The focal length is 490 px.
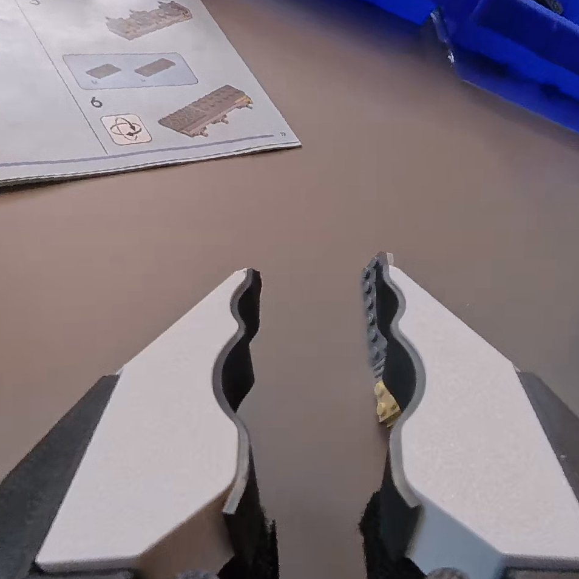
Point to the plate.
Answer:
(371, 318)

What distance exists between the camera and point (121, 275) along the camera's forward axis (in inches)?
6.99

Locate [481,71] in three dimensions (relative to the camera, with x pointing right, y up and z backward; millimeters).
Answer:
(153, 169, -390)

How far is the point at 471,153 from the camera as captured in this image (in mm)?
321

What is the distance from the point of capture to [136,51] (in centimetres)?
24.4

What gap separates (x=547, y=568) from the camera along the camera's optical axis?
5.8 centimetres

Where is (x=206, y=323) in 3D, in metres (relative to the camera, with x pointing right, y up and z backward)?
(-0.018, -0.008, -0.109)

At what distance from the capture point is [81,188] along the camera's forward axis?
192mm

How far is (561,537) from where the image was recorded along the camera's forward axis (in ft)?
0.198

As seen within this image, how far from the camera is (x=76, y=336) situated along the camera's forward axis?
160mm

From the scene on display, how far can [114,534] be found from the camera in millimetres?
65
